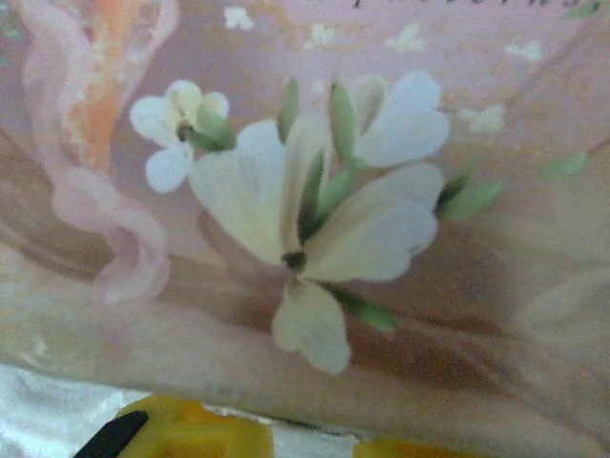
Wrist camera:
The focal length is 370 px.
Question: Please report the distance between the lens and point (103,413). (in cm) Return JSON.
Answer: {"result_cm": 12.6}

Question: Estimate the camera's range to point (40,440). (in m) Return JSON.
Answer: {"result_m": 0.127}

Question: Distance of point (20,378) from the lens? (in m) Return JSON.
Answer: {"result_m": 0.130}

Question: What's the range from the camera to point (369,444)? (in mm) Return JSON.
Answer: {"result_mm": 60}

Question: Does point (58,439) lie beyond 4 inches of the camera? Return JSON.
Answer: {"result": true}

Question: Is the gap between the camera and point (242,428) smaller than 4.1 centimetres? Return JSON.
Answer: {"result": false}

